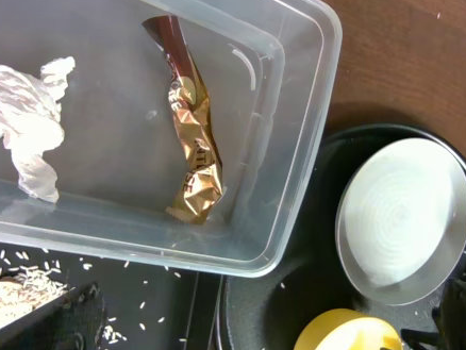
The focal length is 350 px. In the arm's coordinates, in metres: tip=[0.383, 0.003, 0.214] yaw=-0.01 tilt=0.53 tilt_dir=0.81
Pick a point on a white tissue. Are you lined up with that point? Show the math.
White tissue: at (3, 105)
Spot straight below the gripper: (183, 200)
Gap right in the picture ≈ -0.111 m
Gap up in the picture ≈ 0.067 m
Picture right, in the arm's axes = (cos(yaw), sin(yaw)) = (cos(-0.01), sin(-0.01)) = (1.000, -0.010)
Picture up, in the arm's axes = (-sin(yaw), cos(yaw)) = (0.010, 1.000)
Move = gap right * picture right + gap up * picture up = -0.111 * (1.000, -0.010) + 0.067 * (0.010, 1.000) = (-0.110, 0.068) m
Goal = tip + move = (0.383, 0.003) + (-0.110, 0.068) = (0.273, 0.071) m
Distance to move = sqrt((-0.110)^2 + 0.068^2) = 0.129 m
Lined up (within 0.02 m)? 0.129 >= 0.02, so no
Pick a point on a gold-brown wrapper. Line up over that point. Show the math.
Gold-brown wrapper: at (200, 194)
Spot straight below the gripper: (183, 200)
Gap right in the picture ≈ 0.013 m
Gap up in the picture ≈ 0.005 m
Picture right, in the arm's axes = (cos(yaw), sin(yaw)) = (cos(-0.01), sin(-0.01)) = (1.000, -0.010)
Picture up, in the arm's axes = (-sin(yaw), cos(yaw)) = (0.010, 1.000)
Move = gap right * picture right + gap up * picture up = 0.013 * (1.000, -0.010) + 0.005 * (0.010, 1.000) = (0.013, 0.005) m
Goal = tip + move = (0.383, 0.003) + (0.013, 0.005) = (0.396, 0.008) m
Distance to move = sqrt(0.013^2 + 0.005^2) = 0.014 m
Lined up before the move (within 0.02 m)? 0.014 < 0.02, so yes
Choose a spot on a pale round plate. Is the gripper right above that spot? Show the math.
Pale round plate: at (403, 220)
Spot straight below the gripper: (183, 200)
Gap right in the picture ≈ 0.251 m
Gap up in the picture ≈ -0.038 m
Picture right, in the arm's axes = (cos(yaw), sin(yaw)) = (cos(-0.01), sin(-0.01)) = (1.000, -0.010)
Picture up, in the arm's axes = (-sin(yaw), cos(yaw)) = (0.010, 1.000)
Move = gap right * picture right + gap up * picture up = 0.251 * (1.000, -0.010) + (-0.038) * (0.010, 1.000) = (0.251, -0.041) m
Goal = tip + move = (0.383, 0.003) + (0.251, -0.041) = (0.634, -0.038) m
Distance to move = sqrt(0.251^2 + (-0.041)^2) = 0.254 m
Lined up (within 0.02 m)? 0.254 >= 0.02, so no
